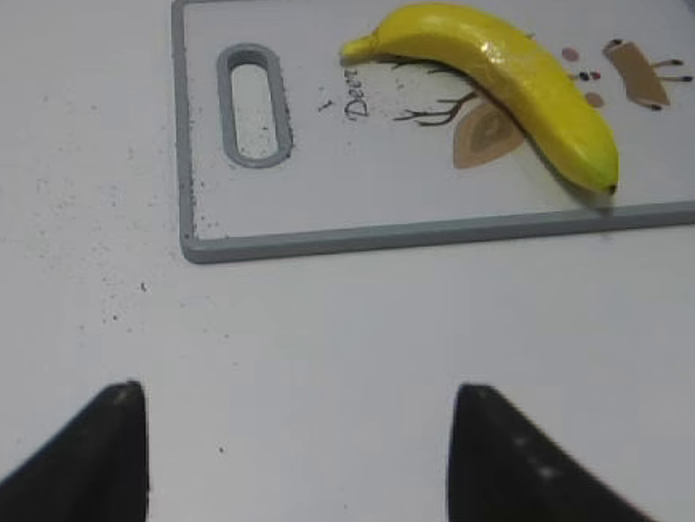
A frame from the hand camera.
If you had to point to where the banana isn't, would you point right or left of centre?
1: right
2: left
2
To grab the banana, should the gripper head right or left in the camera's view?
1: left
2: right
2
